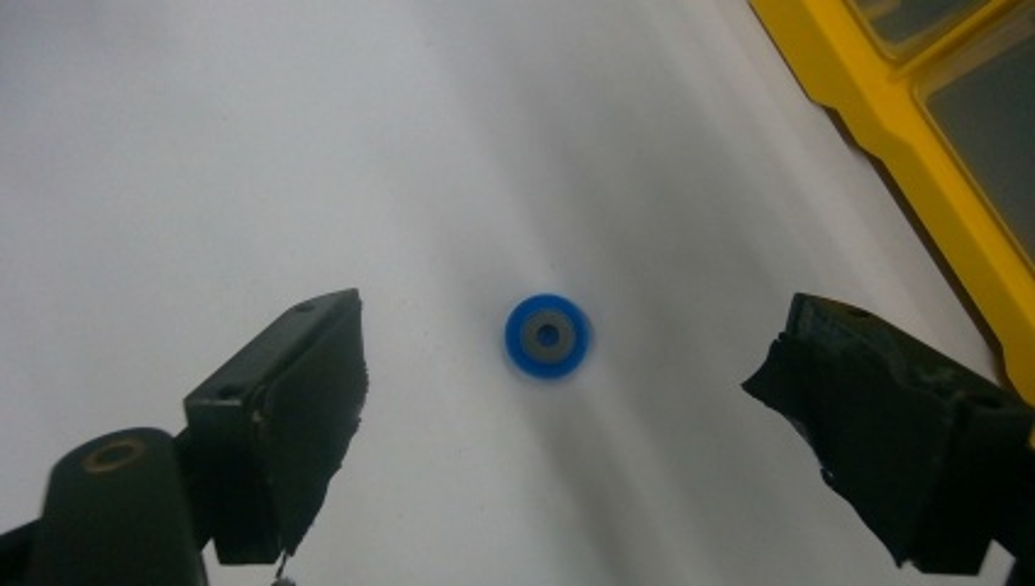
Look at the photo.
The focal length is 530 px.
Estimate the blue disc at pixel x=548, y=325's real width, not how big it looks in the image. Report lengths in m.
0.029 meters
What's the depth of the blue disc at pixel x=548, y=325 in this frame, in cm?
18.6 centimeters
